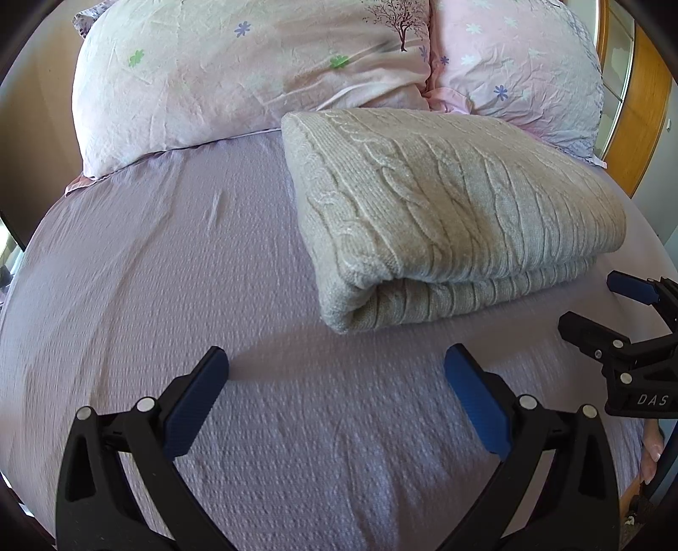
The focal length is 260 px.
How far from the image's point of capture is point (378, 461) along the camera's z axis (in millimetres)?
82

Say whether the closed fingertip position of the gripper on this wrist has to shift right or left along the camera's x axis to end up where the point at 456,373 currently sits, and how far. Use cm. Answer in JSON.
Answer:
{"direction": "right", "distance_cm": 4.9}

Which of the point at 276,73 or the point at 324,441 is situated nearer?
the point at 324,441

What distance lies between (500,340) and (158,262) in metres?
0.206

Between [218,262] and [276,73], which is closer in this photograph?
[218,262]

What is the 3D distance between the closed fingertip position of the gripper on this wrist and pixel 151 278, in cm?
12.2

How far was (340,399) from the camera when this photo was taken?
9.8 cm

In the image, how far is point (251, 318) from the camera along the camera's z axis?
121 mm

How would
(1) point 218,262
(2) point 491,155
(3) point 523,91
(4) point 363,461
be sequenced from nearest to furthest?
(4) point 363,461, (2) point 491,155, (1) point 218,262, (3) point 523,91

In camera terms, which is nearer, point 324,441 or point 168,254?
point 324,441

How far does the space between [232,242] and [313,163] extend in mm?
73

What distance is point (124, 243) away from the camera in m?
0.153

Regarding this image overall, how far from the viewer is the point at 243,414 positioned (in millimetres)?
93

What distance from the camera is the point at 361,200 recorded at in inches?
3.56

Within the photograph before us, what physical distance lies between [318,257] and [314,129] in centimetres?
8.2

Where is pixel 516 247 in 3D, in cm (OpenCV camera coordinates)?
(8.0, -1.4, 9.7)

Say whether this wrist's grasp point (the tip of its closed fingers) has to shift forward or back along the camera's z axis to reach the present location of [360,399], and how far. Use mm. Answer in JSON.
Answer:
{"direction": "back", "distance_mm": 32}

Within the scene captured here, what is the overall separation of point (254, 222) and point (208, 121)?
17.6 centimetres

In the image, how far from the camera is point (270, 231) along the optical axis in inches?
6.11

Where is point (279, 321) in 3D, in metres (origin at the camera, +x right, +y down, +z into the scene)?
(-0.028, 0.020, 0.120)

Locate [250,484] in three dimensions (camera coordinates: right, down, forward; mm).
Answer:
(-35, 82, 75)

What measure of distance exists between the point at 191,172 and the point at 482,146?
0.794 feet

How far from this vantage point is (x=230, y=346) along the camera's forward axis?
0.112 metres

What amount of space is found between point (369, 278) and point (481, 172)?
0.075m

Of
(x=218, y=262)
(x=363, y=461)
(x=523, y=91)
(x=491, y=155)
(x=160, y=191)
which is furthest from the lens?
(x=523, y=91)

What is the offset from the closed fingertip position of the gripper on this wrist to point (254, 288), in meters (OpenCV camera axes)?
(-0.044, -0.030, 0.000)

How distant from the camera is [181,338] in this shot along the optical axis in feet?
0.370
